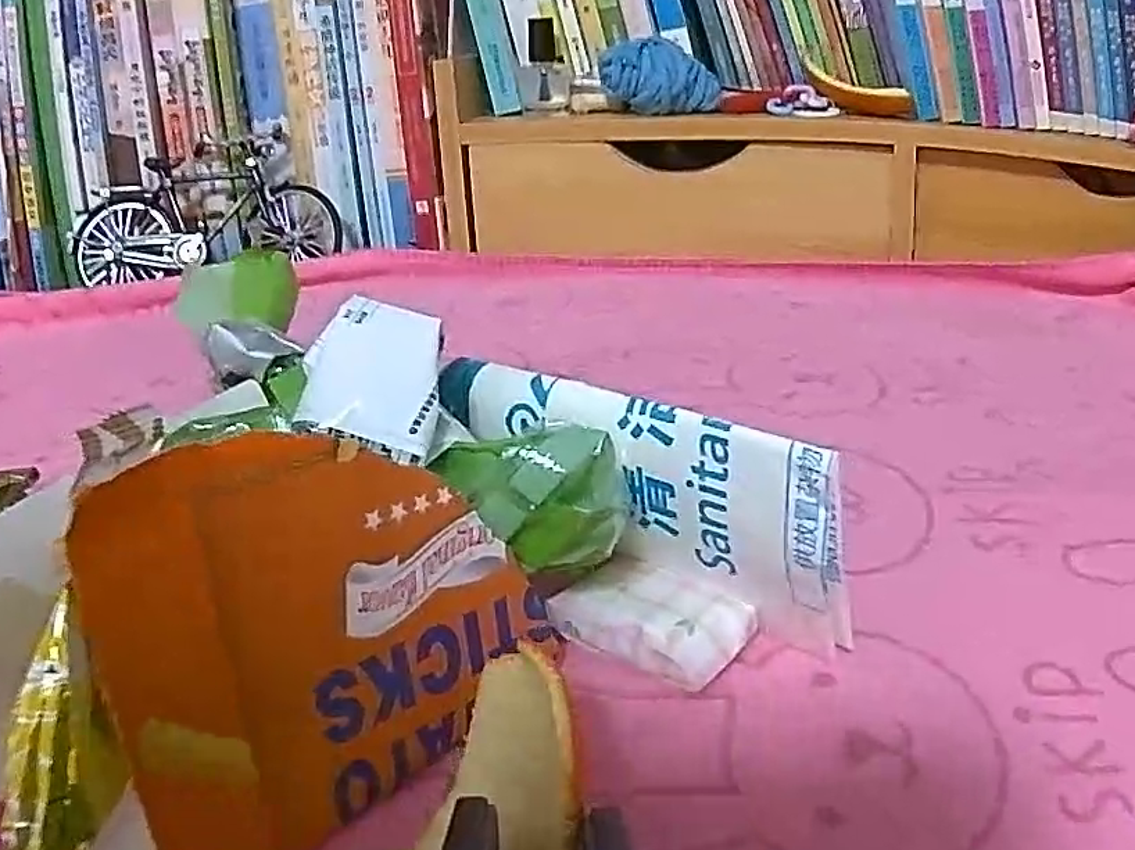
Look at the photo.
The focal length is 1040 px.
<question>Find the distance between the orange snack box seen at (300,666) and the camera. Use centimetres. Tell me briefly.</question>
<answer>18cm.</answer>
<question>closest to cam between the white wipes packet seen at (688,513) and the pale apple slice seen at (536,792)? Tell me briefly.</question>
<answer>The closer one is the pale apple slice.</answer>
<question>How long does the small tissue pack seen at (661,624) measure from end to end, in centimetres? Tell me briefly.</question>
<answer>4cm, roughly.</answer>
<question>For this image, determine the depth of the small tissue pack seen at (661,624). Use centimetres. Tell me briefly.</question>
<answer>Maybe 23cm.</answer>
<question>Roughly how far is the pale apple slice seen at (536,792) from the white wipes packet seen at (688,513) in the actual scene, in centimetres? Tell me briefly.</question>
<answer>About 10cm.</answer>
